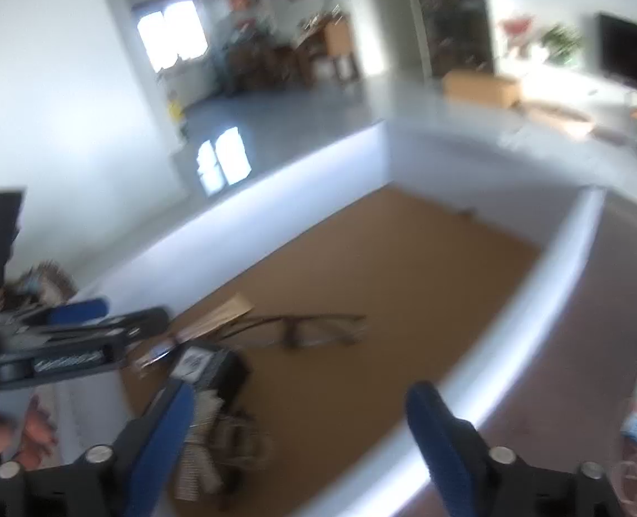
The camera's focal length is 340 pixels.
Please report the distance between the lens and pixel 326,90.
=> ~3.48 m
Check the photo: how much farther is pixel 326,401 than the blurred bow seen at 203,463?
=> ~0.09 m
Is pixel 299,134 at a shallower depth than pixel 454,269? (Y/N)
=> N
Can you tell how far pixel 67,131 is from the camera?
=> ~1.26 m
